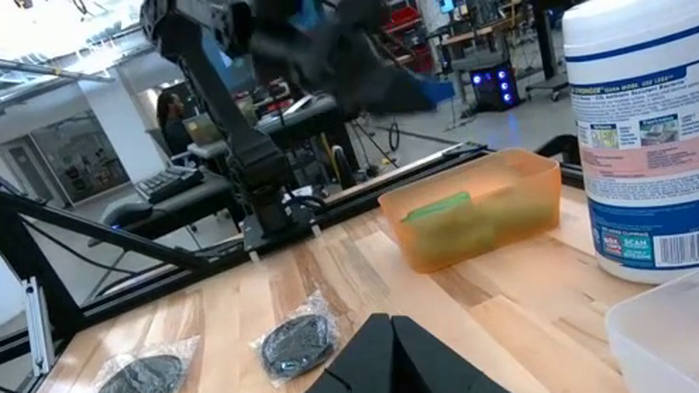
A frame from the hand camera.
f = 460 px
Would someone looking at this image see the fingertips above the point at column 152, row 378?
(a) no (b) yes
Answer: (b)
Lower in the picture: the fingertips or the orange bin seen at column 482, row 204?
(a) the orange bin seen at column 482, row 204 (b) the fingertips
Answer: (b)
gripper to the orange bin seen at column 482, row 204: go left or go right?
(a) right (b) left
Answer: (a)
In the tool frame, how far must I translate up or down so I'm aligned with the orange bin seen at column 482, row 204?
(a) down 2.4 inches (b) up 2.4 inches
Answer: (a)
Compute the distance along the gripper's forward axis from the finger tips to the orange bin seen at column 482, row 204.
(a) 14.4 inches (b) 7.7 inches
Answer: (a)
